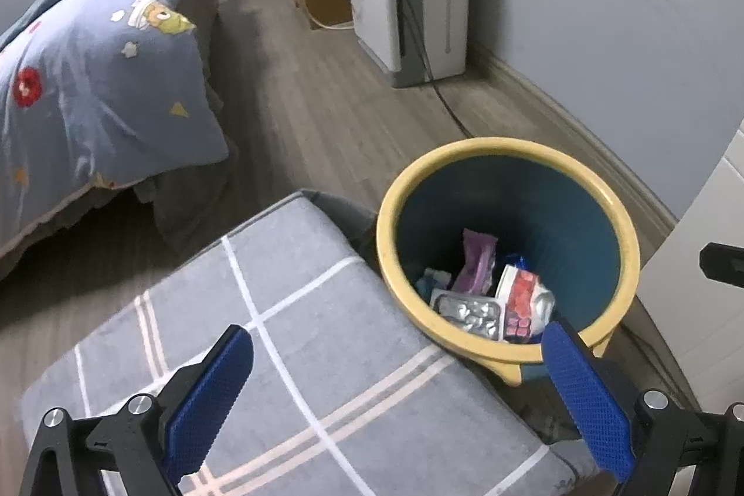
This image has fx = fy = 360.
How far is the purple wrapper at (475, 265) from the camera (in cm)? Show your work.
True size ≈ 8.4 cm
Opposite edges: (470, 294), (482, 233)
Apparent size = √((482 - 470)² + (294 - 233)²) = 62 px
Depth = focal length × true size / apparent size = 360 × 8.4 / 62 = 48.8 cm
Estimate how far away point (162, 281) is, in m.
0.34
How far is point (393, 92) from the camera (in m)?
0.96
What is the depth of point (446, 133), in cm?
83.3
